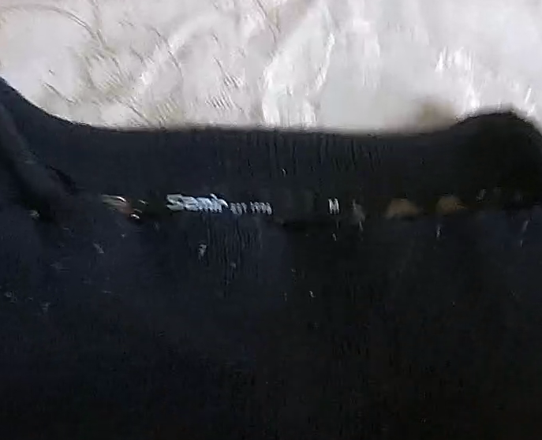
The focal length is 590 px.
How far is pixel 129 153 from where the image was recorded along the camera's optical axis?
0.163 m

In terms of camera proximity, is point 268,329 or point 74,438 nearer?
point 74,438

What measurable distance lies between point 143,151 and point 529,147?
4.82 inches

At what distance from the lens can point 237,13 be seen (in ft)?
0.672

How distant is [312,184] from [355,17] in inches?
3.21

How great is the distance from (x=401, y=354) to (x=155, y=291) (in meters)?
0.060

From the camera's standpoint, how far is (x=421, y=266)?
0.497ft

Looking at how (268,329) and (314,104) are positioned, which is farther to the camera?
(314,104)

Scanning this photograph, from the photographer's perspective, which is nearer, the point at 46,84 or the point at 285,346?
the point at 285,346

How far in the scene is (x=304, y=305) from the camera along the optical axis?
5.50 inches

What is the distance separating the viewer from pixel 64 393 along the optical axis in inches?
4.54

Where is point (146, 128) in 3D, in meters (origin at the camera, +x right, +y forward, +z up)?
(-0.036, 0.170, 0.027)

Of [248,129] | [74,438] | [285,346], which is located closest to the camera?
[74,438]

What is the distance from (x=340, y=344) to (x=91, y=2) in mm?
149

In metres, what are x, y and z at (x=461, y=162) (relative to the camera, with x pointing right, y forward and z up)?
(0.062, 0.185, 0.021)

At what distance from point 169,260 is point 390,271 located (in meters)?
0.056

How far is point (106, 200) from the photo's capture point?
0.151 metres

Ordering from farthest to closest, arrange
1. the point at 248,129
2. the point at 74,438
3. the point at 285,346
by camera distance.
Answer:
the point at 248,129
the point at 285,346
the point at 74,438

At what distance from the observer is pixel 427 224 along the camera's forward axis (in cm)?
16.4

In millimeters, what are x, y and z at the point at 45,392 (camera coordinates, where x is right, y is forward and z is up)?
(-48, 114, -36)

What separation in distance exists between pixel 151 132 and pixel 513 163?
11.4 centimetres

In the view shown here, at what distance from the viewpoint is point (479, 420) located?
131 millimetres

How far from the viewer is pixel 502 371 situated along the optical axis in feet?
0.453
